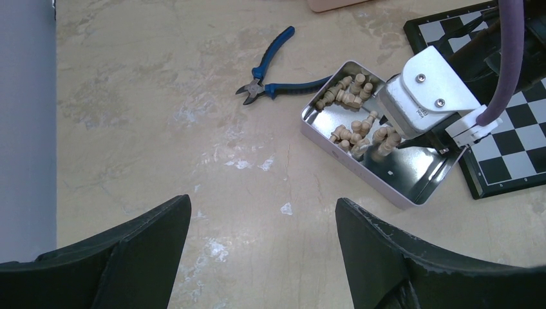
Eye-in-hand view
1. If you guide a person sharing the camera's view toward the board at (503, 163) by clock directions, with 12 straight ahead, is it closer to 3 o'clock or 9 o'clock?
3 o'clock
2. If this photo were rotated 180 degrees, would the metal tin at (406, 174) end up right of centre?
no
